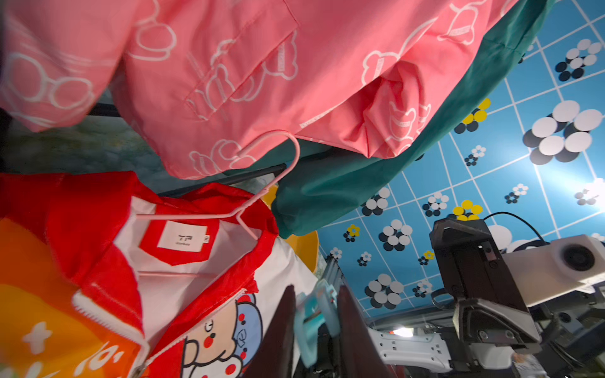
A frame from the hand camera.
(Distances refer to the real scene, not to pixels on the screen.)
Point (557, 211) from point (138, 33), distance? ~87.8 cm
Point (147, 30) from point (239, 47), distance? ~5.8 cm
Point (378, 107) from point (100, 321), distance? ~26.2 cm
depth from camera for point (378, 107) ~16.9 cm
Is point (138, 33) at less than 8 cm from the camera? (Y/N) N
